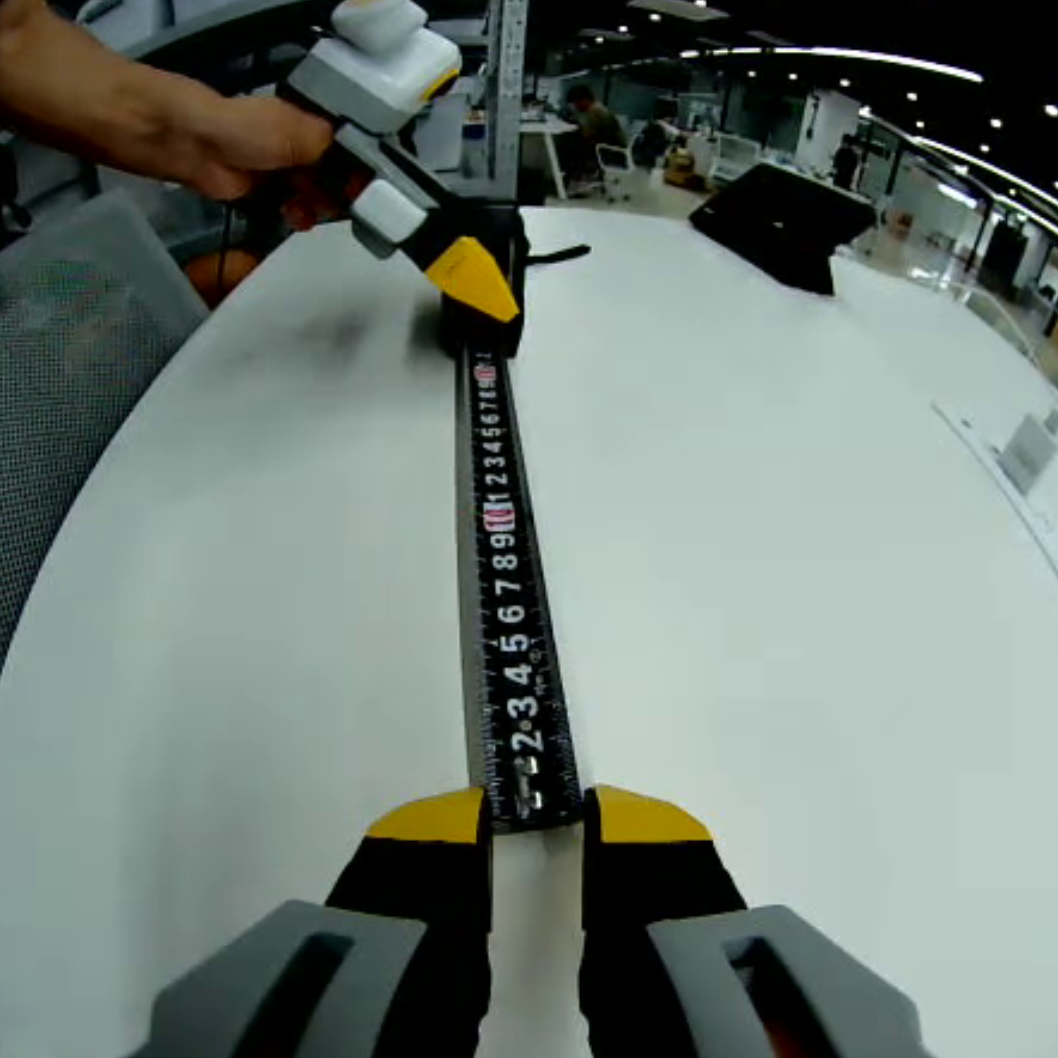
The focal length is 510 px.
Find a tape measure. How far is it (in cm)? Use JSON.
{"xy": [530, 781], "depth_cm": 11.3}
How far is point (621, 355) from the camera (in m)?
0.286
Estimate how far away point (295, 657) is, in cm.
15.0
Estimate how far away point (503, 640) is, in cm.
14.4
